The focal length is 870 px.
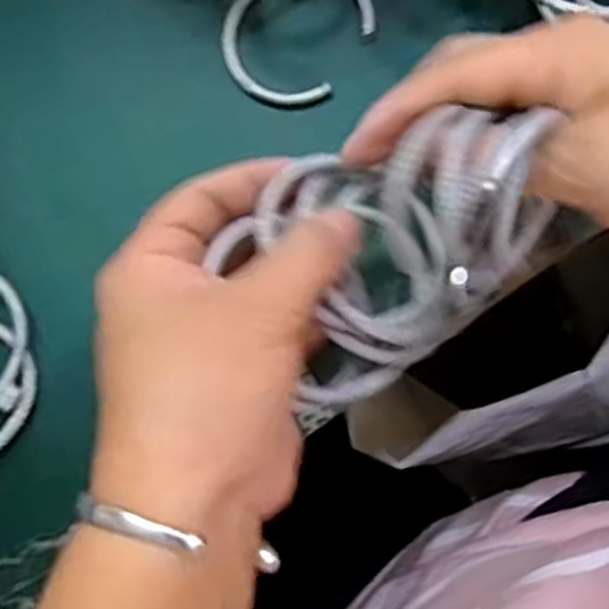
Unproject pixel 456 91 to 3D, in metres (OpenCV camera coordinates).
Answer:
(0.046, -0.065, 0.259)

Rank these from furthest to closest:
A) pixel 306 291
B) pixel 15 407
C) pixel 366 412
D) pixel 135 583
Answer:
pixel 366 412, pixel 15 407, pixel 306 291, pixel 135 583

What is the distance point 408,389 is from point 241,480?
0.275 metres

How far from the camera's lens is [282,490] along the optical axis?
26.0 centimetres

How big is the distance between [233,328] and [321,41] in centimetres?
15.9

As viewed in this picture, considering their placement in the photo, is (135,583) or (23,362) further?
(23,362)

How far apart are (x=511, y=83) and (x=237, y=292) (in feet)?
0.333

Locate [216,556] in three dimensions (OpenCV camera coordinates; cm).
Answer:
(-2.3, 6.6, 23.4)

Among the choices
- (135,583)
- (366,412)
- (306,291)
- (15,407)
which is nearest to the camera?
(135,583)

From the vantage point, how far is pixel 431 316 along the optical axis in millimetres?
281

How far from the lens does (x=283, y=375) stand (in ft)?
0.805

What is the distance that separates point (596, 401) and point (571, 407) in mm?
12

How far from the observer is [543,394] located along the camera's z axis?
428 mm

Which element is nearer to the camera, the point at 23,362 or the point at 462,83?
the point at 462,83

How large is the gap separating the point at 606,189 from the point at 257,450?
121 millimetres

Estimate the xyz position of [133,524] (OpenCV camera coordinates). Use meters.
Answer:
(-0.044, 0.056, 0.229)

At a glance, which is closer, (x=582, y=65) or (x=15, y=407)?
(x=582, y=65)

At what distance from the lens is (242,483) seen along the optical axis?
0.241m

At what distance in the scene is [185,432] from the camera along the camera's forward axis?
23.3 cm

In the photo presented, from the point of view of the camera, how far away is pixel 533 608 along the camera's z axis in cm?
25.6

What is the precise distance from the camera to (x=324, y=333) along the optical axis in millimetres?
276

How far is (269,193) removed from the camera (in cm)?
27.4
